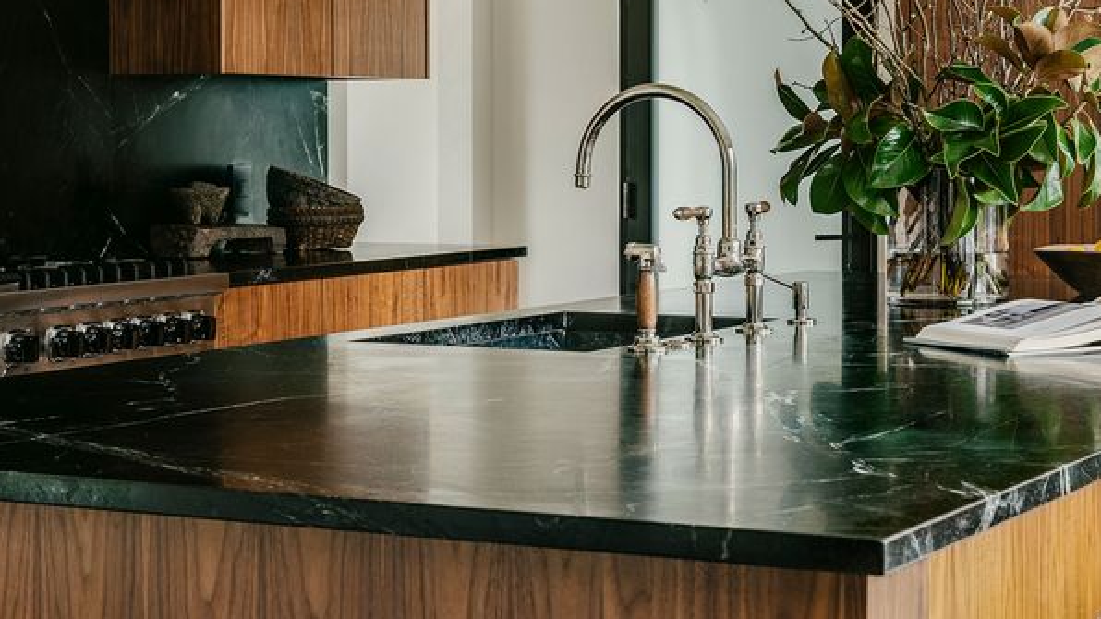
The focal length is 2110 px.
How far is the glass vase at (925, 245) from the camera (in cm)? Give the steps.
Edge pixels: (941, 178), (941, 306)
True size ≈ 22.8 cm
Apparent size = 306 - 178 = 128 px
Depth = focal length × true size / apparent size = 2110 × 22.8 / 128 = 375.8 cm
